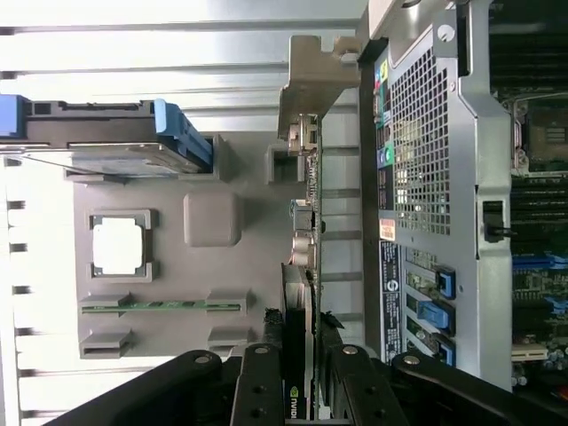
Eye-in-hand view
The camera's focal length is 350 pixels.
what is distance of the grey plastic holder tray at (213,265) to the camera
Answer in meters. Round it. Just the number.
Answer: 0.33
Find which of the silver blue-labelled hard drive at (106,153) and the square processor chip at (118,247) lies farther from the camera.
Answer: square processor chip
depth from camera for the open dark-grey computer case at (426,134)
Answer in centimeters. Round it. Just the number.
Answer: 22
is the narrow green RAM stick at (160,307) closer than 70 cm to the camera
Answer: yep
